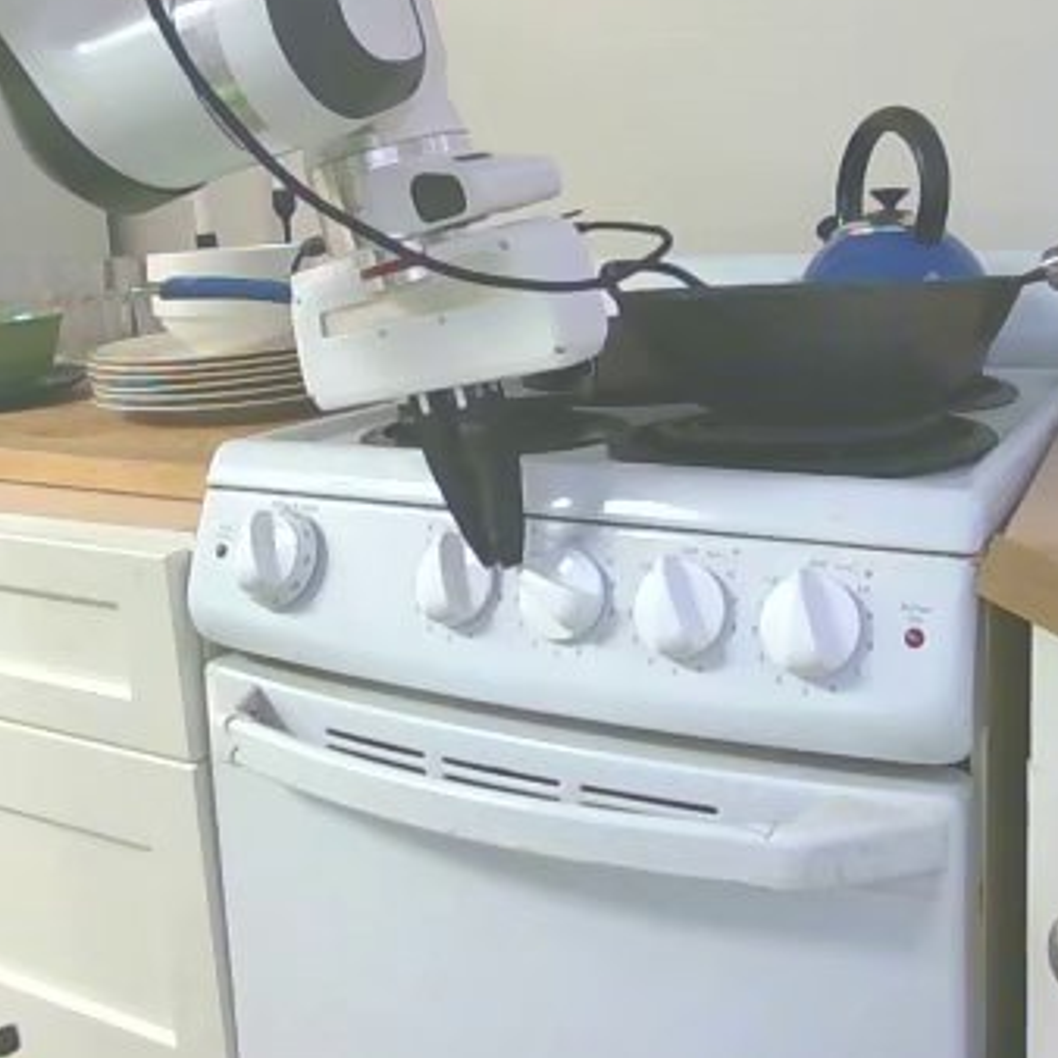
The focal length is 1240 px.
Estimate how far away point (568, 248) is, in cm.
59.5
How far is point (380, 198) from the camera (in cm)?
60.0
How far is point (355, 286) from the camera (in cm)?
65.8
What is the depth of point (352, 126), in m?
0.544
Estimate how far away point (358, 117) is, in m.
0.540
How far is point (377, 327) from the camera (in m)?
0.656
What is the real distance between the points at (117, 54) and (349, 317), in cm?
19.3
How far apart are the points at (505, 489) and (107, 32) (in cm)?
29.1
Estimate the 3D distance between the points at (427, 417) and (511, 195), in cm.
14.2
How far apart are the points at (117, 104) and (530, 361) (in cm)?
21.5
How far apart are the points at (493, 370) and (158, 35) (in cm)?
21.5
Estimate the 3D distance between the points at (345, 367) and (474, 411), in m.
0.088
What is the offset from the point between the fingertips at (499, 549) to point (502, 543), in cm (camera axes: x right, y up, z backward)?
0.3, 0.5, 1.2
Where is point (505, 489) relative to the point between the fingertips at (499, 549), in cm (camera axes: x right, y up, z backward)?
0.4, 3.3, 1.2
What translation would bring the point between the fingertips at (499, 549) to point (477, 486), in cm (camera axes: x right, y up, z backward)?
-1.0, 3.5, 1.7
